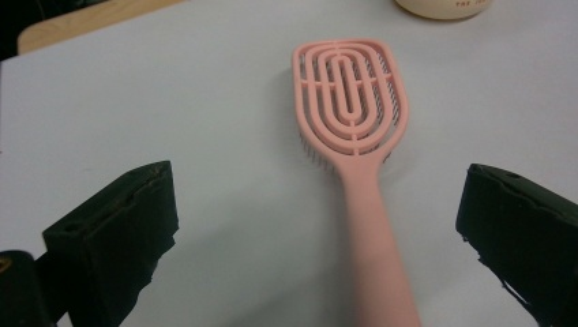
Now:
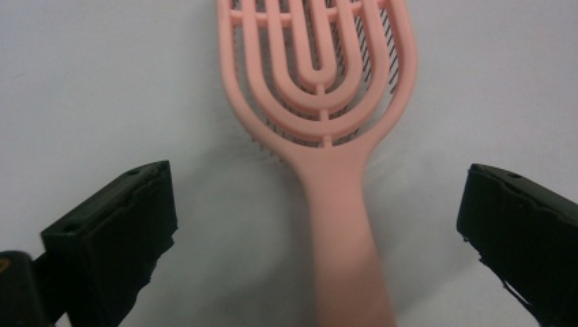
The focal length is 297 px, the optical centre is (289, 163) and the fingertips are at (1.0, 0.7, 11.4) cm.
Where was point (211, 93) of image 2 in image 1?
[280, 127]
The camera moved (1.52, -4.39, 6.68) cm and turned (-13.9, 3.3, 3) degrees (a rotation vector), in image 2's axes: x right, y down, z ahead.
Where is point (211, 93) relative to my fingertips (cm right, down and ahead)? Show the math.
In image 1: (280, 127)
Lens distortion: small
With the camera's turn undone = (280, 127) rotated by (13.9, -3.3, -3) degrees = (258, 51)
Parallax in x = 258 - 211 = 47 px
Pixels from centre = 258 - 289 = -31 px
Depth = (focal length * move right - pixels from centre * move ahead) / parallax = (297 * 1.52 - (-31) * 6.68) / 47 = (451.44 - (-207.08)) / 47 = 658.52 / 47 = 14.0 cm
Right of the camera = (x - centre x) * depth / focal length = (211 - 289) * 14.0 / 297 = -3.7 cm
Down from the camera = (y - centre y) * depth / focal length = (93 - 163) * 14.0 / 297 = -3.3 cm
From the fingertips = (right, down, depth) - fingertips = (-3.7, -3.3, 14.0) - (1.0, 0.7, 11.4) = (-4.7, -4.0, 2.6) cm
Is that point where the fingertips would close? no
